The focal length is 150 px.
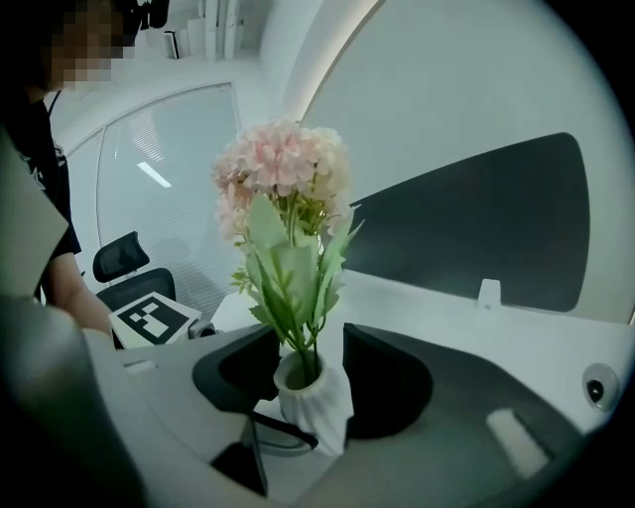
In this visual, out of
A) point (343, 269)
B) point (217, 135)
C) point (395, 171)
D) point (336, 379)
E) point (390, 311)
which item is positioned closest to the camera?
point (336, 379)

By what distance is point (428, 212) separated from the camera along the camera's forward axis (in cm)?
24.1

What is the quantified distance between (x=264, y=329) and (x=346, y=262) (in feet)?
1.758

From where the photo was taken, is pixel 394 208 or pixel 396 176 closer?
pixel 394 208

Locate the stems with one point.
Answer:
[306,352]

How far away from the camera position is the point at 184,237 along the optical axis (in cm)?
71.5

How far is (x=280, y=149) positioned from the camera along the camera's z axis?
80 millimetres

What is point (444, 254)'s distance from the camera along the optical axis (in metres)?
0.236

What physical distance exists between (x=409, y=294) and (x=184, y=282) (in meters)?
1.097

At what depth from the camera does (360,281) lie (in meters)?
0.485

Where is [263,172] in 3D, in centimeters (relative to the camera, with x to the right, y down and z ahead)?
(-3.2, -4.9, 8.3)

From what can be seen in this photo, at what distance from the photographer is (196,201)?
0.735 m

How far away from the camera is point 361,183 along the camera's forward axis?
1.884 ft

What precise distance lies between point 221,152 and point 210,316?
3.419 ft

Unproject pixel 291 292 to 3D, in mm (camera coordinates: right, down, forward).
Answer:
(-15, 23, 84)

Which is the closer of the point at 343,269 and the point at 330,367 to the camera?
the point at 330,367

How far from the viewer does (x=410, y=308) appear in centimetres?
27.3

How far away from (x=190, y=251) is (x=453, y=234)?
1.113m
